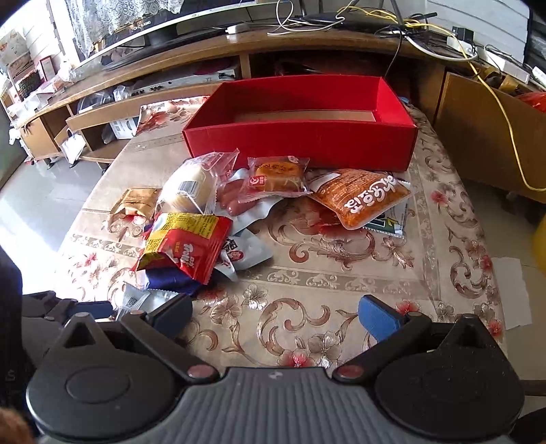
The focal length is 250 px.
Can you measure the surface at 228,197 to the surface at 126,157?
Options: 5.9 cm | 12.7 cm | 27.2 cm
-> 27.2 cm
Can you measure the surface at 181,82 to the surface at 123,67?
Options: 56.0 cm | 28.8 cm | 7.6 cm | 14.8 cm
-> 28.8 cm
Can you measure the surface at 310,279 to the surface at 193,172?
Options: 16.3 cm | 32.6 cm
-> 16.3 cm
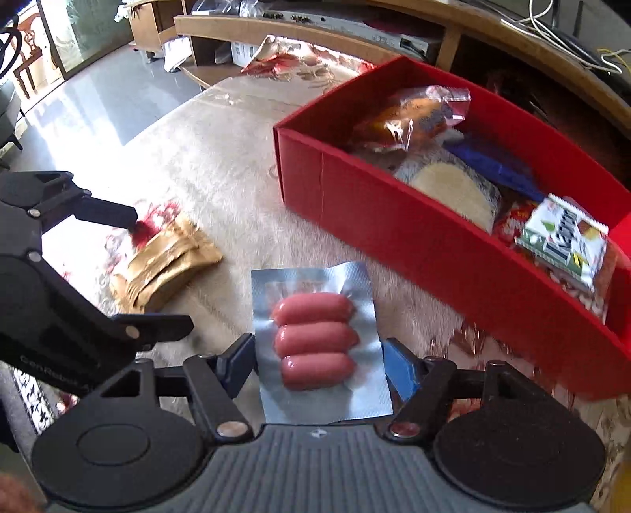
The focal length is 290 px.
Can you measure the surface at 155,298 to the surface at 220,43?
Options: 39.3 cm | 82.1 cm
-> 82.1 cm
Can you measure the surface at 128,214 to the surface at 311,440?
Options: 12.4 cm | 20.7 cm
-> 20.7 cm
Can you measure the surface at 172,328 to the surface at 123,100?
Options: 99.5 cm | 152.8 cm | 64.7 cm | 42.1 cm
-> 152.8 cm
